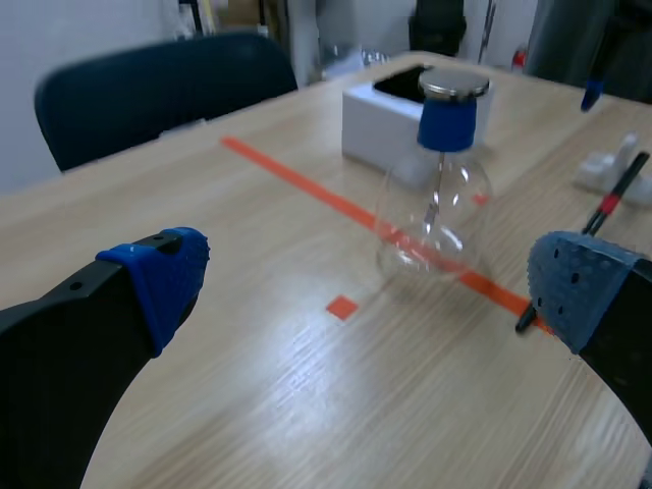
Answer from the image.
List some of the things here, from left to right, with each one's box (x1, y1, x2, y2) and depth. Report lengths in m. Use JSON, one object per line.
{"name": "dark blue chair", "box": [35, 33, 297, 171], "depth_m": 0.546}
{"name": "white box", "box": [342, 83, 495, 187], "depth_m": 0.442}
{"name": "clear glass bottle", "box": [376, 68, 493, 280], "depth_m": 0.299}
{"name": "black pen", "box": [515, 152, 650, 334], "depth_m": 0.374}
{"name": "white plastic part", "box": [574, 132, 652, 207], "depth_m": 0.425}

